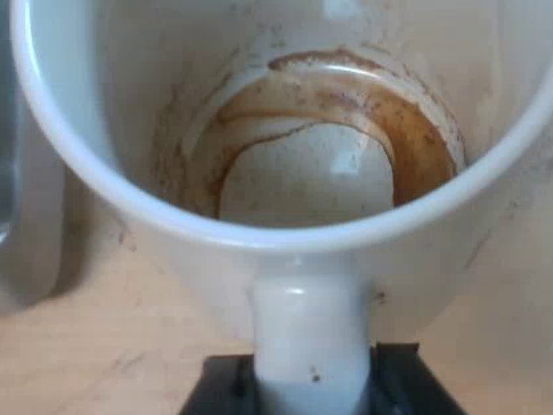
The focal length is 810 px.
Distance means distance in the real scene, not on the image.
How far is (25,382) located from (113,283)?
41mm

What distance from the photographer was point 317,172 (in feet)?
0.65

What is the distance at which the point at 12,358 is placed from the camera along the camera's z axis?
0.868 feet

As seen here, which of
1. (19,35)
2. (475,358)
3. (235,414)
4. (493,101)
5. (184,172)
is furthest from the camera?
(475,358)

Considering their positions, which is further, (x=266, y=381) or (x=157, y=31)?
(x=157, y=31)

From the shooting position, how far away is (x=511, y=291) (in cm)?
25.6

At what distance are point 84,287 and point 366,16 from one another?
144mm

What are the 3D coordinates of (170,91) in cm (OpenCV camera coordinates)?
(-2.1, -2.4, 16.6)

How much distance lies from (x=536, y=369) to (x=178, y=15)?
0.529ft

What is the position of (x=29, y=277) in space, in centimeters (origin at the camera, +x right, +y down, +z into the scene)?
(-7.2, 2.0, 24.0)

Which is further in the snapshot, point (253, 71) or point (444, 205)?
point (253, 71)

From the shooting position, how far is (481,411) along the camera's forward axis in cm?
24.9

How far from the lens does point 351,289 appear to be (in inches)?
4.26

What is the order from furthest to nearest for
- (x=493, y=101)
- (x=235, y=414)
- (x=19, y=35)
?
(x=493, y=101), (x=19, y=35), (x=235, y=414)

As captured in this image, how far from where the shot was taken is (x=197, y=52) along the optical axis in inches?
6.63

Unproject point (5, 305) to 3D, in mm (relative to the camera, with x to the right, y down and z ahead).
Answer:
(-81, 29, 245)

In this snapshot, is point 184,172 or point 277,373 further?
point 184,172

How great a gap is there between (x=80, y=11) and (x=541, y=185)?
0.585ft

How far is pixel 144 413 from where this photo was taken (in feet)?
0.84

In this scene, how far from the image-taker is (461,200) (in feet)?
0.33

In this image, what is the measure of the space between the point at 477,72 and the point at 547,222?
0.402 feet

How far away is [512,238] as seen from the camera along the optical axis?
26.0 cm
